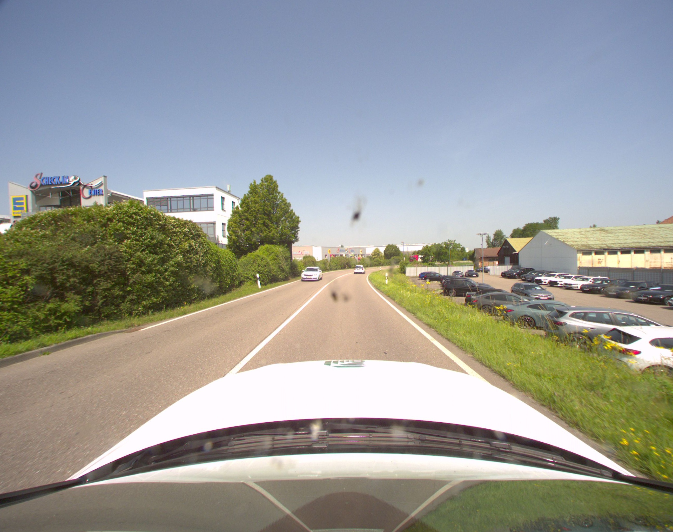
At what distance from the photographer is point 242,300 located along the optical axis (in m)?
11.7

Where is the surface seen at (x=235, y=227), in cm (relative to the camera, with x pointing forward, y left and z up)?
(2405, 1013, 347)

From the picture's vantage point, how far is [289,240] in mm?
25884

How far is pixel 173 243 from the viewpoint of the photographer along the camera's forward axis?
912 cm

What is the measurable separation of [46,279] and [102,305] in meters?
1.43

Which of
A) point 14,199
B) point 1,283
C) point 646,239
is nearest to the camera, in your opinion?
point 1,283

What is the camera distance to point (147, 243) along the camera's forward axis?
779 centimetres

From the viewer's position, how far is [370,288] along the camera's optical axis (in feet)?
55.6

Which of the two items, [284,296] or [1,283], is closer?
[1,283]

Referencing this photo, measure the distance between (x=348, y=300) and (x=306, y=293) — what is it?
4129 mm

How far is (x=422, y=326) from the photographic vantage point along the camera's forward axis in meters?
6.27

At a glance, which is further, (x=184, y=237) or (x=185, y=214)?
(x=185, y=214)

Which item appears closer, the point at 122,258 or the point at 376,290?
the point at 122,258

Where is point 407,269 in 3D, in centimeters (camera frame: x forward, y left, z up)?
(6027, -1585, -121)

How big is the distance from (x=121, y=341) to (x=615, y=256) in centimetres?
5011

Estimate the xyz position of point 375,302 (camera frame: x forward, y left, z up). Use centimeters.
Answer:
(1060, -145, -158)

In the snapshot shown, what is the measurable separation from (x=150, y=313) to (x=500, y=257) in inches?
3008

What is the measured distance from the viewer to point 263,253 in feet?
74.0

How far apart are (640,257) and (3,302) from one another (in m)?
53.5

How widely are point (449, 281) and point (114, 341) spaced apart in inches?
1018

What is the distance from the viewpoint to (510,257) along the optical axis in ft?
200

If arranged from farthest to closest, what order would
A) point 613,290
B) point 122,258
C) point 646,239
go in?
point 646,239 → point 613,290 → point 122,258

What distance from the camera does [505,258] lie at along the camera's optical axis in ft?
208
